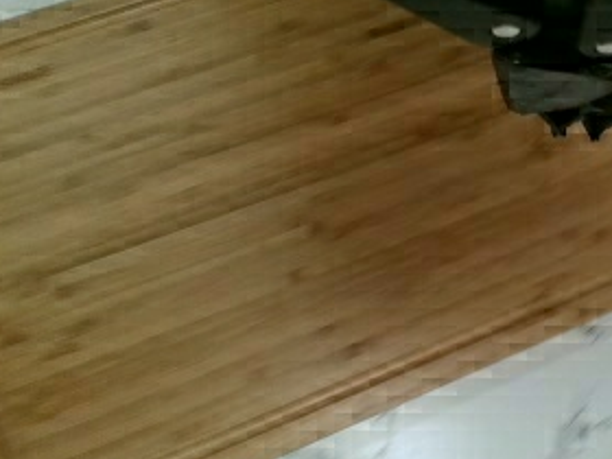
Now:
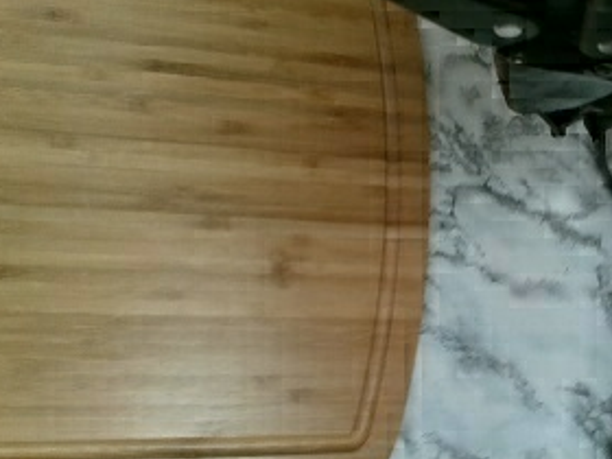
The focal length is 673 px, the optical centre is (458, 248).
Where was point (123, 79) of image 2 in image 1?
[358, 53]
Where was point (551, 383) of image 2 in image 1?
out of view
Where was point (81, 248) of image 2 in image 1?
[392, 188]
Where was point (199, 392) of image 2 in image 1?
[529, 259]
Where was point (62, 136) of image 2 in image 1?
[337, 113]
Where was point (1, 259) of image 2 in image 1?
[341, 219]
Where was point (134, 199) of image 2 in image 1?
[410, 137]
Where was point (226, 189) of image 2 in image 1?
[470, 102]
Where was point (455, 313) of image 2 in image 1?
out of view
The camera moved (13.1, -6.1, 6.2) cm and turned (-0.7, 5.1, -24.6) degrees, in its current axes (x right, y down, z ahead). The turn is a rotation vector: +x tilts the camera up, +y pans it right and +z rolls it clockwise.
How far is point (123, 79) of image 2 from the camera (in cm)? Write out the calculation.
In image 1: (358, 53)
Lens distortion: small
Without the rotation = (358, 53) rotated by (0.7, -5.1, 24.6) degrees = (391, 5)
Parallax in x = 391 - 123 = 268 px
Pixels from centre = 391 - 458 = -67 px
Depth = (focal length × move right - pixels from centre × move ahead) / parallax = (673 × 13.1 - (-67) × 6.2) / 268 = (8816.3 - (-415.4)) / 268 = 9231.7 / 268 = 34.4 cm
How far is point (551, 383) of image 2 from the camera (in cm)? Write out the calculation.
In image 1: out of view, so can't triangulate
Estimated depth ≈ 40.7 cm
